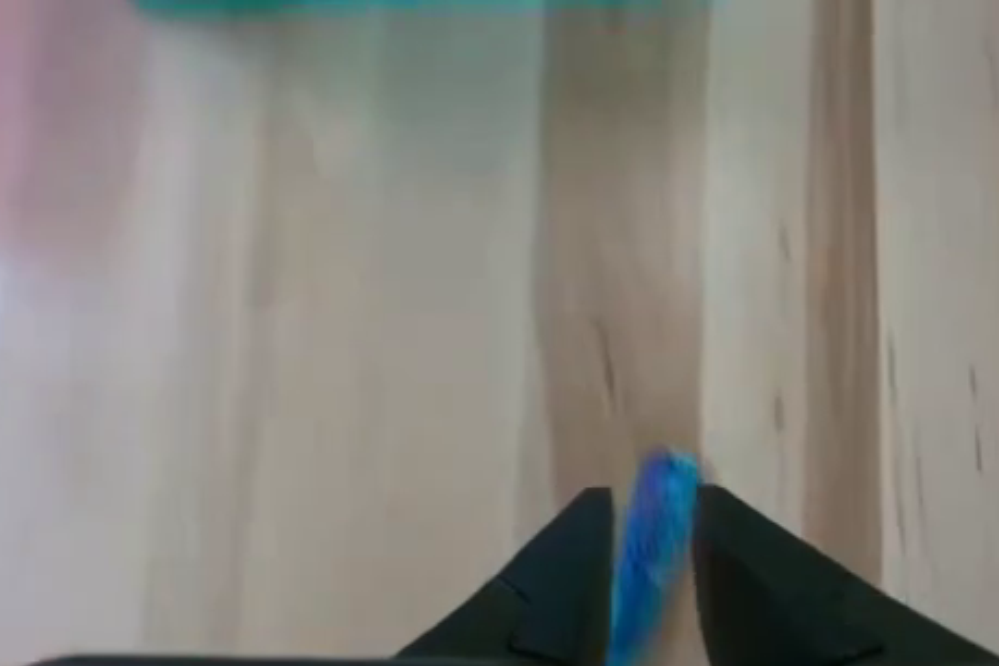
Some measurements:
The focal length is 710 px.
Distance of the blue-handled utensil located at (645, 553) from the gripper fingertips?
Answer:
Measured at the fingertips, my distance to the blue-handled utensil located at (645, 553) is 2.3 in.
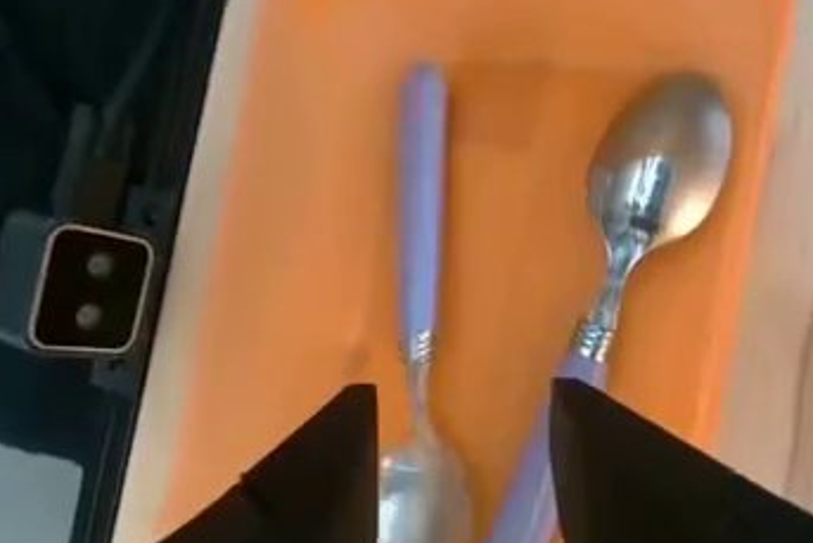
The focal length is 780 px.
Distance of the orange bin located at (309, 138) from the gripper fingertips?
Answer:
Measured at the fingertips, my distance to the orange bin located at (309, 138) is 6.7 in.
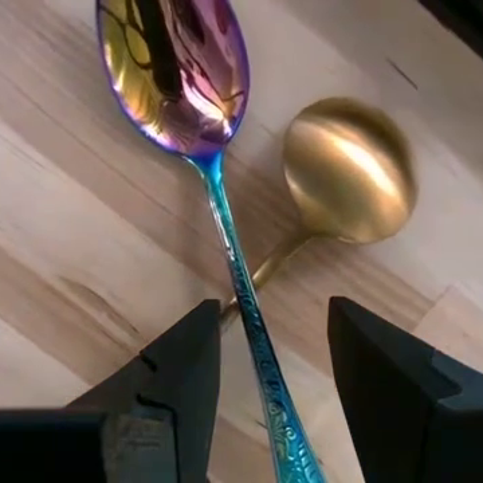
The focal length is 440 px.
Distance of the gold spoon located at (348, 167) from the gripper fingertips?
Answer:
Measured at the fingertips, my distance to the gold spoon located at (348, 167) is 1.7 in.
